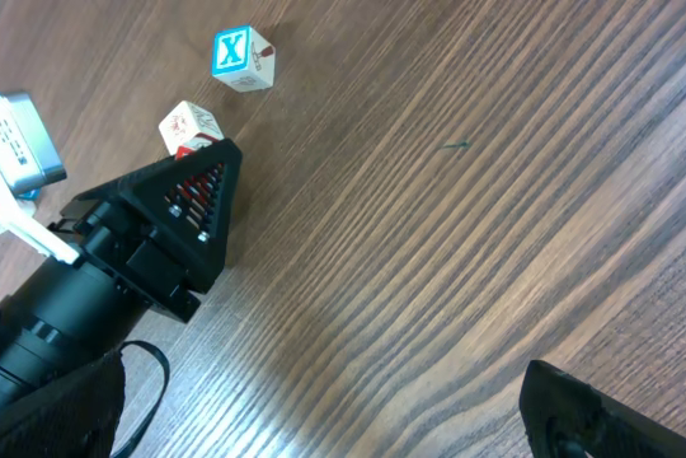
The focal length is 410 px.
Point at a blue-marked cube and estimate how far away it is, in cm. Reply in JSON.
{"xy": [243, 65], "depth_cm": 26.0}
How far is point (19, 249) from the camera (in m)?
0.413
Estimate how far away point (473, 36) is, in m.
0.226
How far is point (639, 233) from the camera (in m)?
0.184
